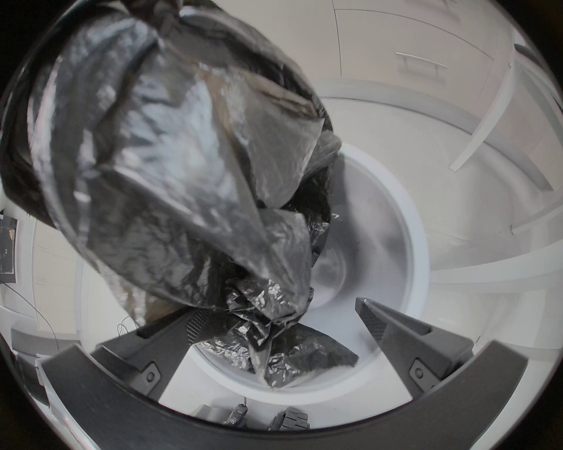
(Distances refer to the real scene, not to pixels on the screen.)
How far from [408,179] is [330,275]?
1.059 feet

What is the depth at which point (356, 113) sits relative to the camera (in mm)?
418

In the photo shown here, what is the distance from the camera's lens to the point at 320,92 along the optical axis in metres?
0.458

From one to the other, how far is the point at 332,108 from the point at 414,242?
58.1 centimetres

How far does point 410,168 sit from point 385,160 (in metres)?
0.075

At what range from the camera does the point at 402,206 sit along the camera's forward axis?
86 millimetres

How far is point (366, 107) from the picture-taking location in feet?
1.356

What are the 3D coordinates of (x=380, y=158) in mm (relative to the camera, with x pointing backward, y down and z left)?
(-351, -183, -274)

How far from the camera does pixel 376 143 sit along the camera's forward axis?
0.365 m

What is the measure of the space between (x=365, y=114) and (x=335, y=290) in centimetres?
55.5

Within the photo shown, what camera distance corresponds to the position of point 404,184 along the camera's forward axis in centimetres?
31.4

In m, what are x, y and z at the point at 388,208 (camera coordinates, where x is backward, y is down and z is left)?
(-0.100, -0.012, -0.081)

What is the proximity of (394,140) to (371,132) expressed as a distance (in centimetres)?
7.6

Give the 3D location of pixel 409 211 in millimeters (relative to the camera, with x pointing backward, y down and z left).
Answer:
(-83, -9, -86)

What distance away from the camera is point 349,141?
391mm

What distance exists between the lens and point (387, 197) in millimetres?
96

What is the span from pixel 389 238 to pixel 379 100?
1.947 ft

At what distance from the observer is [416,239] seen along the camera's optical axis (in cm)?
7.8
